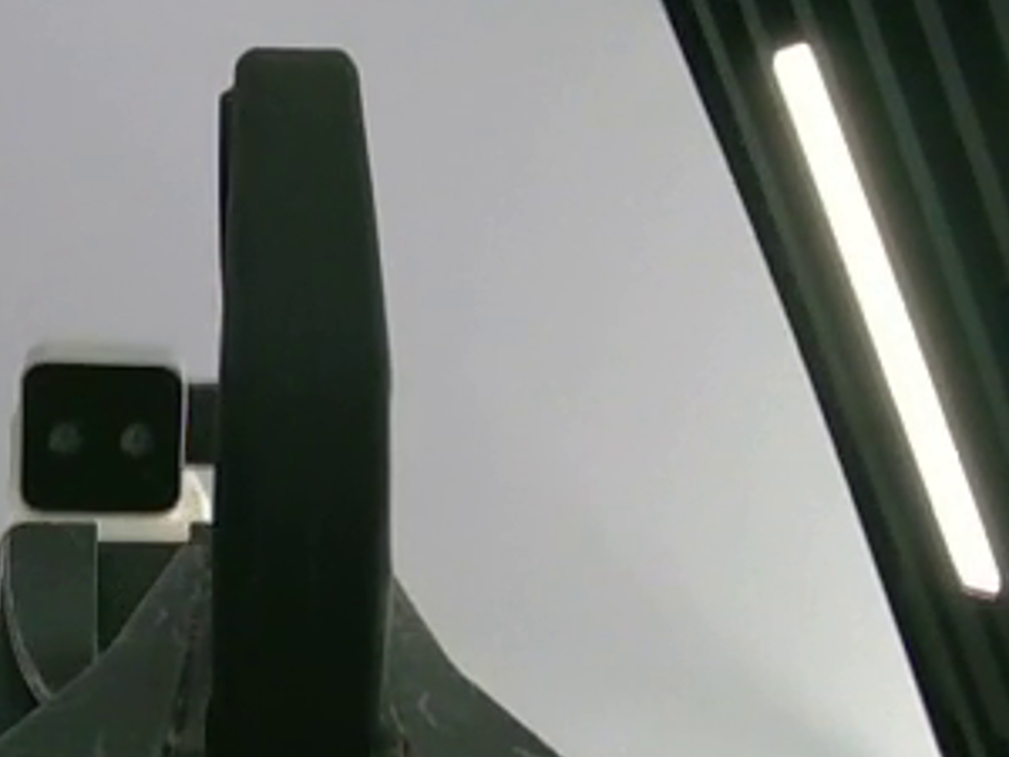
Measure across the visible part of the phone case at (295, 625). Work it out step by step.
Actual size ≈ 1.1 cm
Edge pixels: (212, 624), (384, 628)
Size in pixels = √((384 - 212)² + (628 - 624)²) = 172 px
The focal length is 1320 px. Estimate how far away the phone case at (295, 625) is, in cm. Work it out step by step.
Depth = focal length · actual size / size in pixels = 1320 · 1.1 / 172 = 8.4 cm
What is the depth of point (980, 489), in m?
2.590
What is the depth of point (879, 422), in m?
2.788
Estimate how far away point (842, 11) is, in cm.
238.1
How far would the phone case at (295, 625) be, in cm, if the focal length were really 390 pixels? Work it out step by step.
Depth = focal length · actual size / size in pixels = 390 · 1.1 / 172 = 2.5 cm
